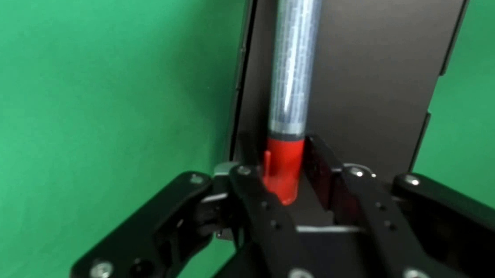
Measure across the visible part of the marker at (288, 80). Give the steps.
Physical size: about 1.7 cm
Edges: (272, 79), (310, 83)
Size in pixels = sqrt((310 - 272)^2 + (83 - 79)^2) = 38 px
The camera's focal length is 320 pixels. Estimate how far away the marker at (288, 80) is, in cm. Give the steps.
Depth = focal length * physical size / size in pixels = 320 * 1.7 / 38 = 14.3 cm
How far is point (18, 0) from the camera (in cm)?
23.0
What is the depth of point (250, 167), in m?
0.13
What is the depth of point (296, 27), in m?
0.14
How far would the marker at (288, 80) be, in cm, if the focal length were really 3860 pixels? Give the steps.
Depth = focal length * physical size / size in pixels = 3860 * 1.7 / 38 = 172.7 cm
